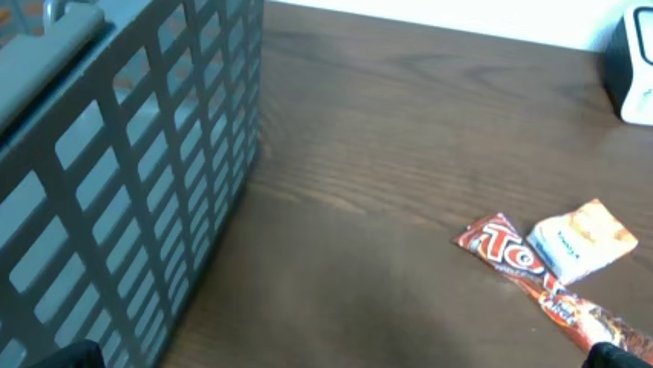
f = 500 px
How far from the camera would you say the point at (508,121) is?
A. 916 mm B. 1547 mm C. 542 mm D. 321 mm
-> C.
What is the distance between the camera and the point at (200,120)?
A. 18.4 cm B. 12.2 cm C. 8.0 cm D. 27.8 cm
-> D.
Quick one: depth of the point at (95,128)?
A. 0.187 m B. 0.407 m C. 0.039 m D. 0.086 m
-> A.
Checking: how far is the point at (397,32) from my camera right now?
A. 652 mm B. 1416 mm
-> A.
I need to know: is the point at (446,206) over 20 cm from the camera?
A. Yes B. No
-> A.
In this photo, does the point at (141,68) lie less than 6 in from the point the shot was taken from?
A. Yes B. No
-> B.
